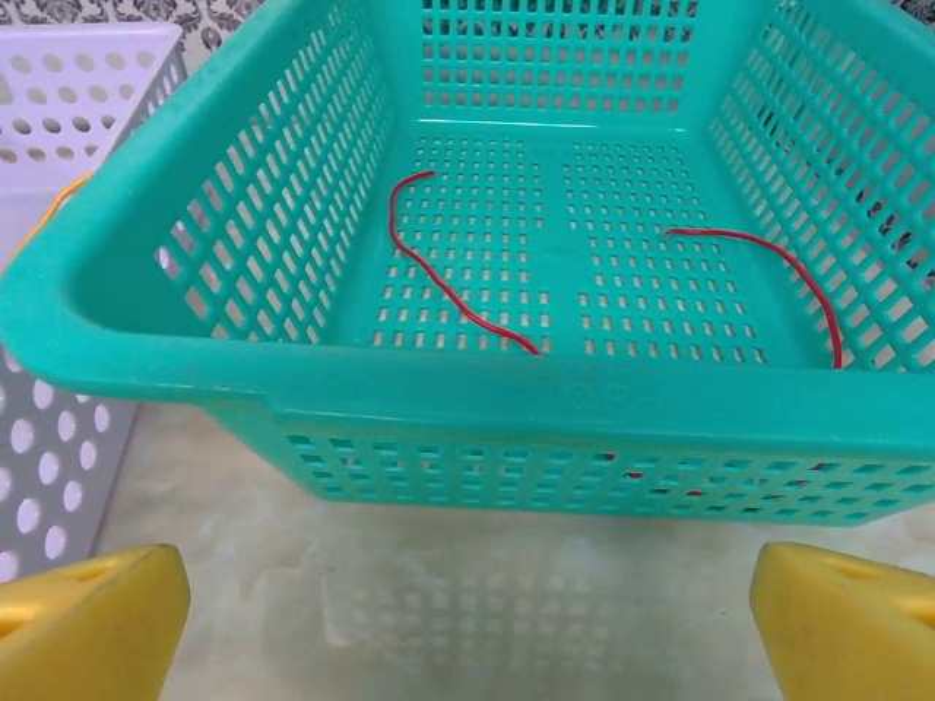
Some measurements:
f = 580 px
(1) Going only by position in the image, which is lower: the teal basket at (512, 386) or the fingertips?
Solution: the fingertips
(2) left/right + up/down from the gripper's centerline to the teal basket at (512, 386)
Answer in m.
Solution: right: 0.007 meters, up: 0.027 meters
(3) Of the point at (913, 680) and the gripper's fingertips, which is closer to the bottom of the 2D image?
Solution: the point at (913, 680)
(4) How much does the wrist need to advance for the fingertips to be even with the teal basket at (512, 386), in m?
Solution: 0.015 meters
